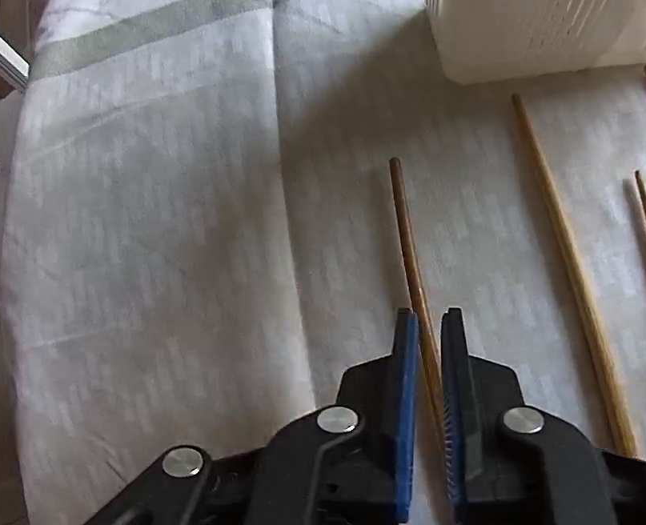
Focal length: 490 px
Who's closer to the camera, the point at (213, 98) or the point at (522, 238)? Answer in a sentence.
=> When the point at (213, 98) and the point at (522, 238) are compared by distance to the camera, the closer is the point at (522, 238).
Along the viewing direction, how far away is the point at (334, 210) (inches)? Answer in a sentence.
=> As far as I can tell, the point at (334, 210) is 7.3 inches from the camera.
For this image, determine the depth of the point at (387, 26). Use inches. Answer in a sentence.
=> The point at (387, 26) has a depth from the camera of 7.7 inches.
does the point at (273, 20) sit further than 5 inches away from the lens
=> yep
